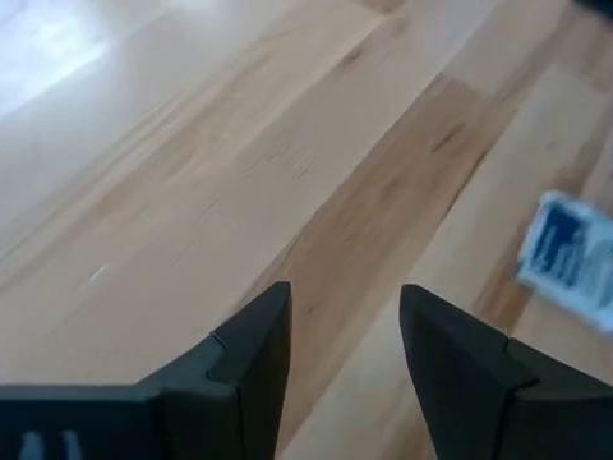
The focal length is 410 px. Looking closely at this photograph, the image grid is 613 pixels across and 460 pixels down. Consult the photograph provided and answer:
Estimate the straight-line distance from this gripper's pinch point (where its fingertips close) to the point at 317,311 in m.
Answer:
0.045

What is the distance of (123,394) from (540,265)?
0.173m

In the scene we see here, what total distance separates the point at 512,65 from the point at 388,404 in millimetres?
190

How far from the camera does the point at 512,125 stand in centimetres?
20.1

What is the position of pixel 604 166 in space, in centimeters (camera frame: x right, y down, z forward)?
(14.3, -3.0, 19.3)

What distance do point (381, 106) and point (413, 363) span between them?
0.140 meters

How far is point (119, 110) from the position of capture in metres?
0.190

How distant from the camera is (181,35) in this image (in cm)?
21.6

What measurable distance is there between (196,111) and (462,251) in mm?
133

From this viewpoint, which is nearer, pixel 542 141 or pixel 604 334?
pixel 604 334

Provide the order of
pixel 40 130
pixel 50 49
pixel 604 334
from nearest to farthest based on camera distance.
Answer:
pixel 604 334
pixel 40 130
pixel 50 49

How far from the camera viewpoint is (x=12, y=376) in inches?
5.35

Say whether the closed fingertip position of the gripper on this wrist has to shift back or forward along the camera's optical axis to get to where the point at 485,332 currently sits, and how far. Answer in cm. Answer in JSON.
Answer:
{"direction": "back", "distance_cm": 3.3}

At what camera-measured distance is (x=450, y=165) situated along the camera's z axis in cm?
18.7

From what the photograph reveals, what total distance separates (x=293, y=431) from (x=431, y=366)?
6.7cm

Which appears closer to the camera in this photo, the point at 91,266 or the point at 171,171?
the point at 91,266

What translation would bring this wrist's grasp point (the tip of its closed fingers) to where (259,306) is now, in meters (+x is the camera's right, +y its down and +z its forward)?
(-0.022, -0.004, -0.021)

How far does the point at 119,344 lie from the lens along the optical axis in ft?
0.467

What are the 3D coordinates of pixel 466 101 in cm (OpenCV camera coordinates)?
(8.1, -6.5, 20.7)

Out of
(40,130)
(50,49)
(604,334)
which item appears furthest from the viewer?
(50,49)

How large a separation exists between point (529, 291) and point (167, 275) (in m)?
0.140

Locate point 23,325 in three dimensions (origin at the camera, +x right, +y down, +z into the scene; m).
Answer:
(-0.098, 0.033, 0.144)

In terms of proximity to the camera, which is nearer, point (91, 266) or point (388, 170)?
point (91, 266)

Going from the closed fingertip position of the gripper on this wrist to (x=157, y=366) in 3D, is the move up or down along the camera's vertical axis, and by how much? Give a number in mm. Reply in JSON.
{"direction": "down", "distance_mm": 26}

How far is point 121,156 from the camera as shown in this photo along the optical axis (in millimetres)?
178

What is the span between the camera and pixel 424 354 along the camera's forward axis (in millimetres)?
88

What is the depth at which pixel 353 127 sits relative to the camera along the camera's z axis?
0.194m
